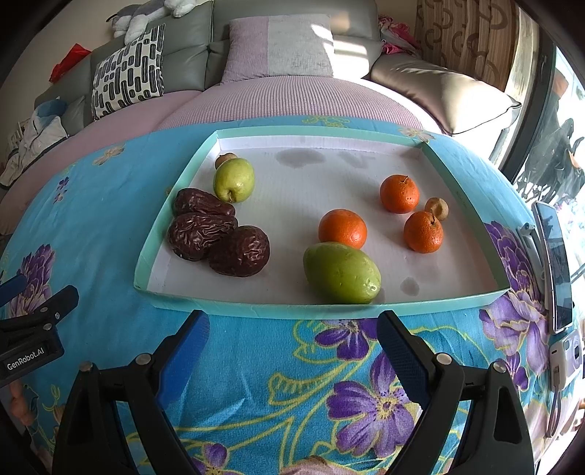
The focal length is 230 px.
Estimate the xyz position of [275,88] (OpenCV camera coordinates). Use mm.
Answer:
(-39, -407, 451)

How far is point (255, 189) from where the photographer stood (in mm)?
220

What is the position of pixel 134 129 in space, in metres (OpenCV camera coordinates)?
(-0.429, -0.332, 0.433)

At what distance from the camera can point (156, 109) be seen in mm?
520

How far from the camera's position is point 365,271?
12.4cm

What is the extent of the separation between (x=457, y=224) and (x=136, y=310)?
316 mm

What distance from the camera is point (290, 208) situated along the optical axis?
0.203m

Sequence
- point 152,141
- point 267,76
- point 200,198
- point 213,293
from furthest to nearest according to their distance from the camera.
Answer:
point 267,76 → point 152,141 → point 200,198 → point 213,293

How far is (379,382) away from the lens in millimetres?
114

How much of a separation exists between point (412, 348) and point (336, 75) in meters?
0.821

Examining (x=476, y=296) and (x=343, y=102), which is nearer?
(x=476, y=296)

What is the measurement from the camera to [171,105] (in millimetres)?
567

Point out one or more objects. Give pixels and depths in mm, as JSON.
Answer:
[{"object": "green fruits", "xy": [342, 272], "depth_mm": 125}, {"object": "dates", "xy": [219, 238], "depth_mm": 162}, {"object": "tray", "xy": [256, 305], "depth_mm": 119}, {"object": "oranges", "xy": [399, 194], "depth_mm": 179}]

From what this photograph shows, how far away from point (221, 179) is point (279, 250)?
0.080 meters

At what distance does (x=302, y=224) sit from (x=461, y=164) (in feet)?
1.019

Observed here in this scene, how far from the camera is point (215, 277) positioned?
0.161 m

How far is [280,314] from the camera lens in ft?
0.422

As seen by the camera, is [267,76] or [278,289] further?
[267,76]
